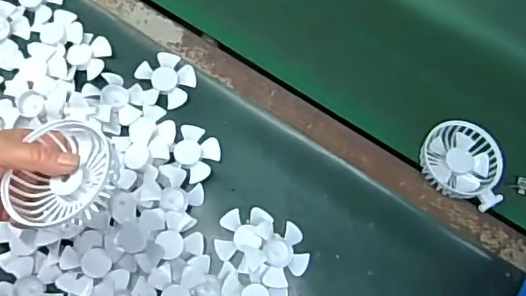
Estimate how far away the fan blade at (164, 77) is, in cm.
67.6
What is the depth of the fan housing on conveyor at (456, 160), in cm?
64.9
